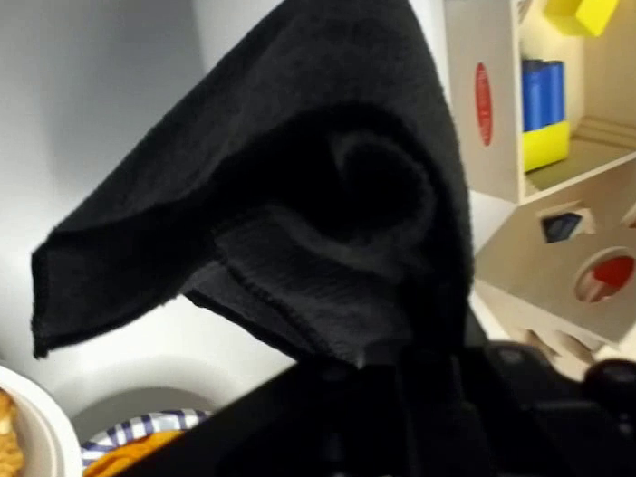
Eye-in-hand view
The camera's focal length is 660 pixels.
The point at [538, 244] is thirty-eight millimetres above the tabletop.
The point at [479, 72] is thirty millimetres above the tabletop.
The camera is three hundred sixty millimetres above the tabletop.
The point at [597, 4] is thirty-two millimetres above the tabletop.
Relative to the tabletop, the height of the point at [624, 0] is thirty-seven millimetres.
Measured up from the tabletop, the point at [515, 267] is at thirty-six millimetres.
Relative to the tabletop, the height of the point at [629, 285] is one hundred fifteen millimetres.
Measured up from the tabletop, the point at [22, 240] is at zero millimetres.
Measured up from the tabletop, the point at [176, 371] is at zero millimetres.
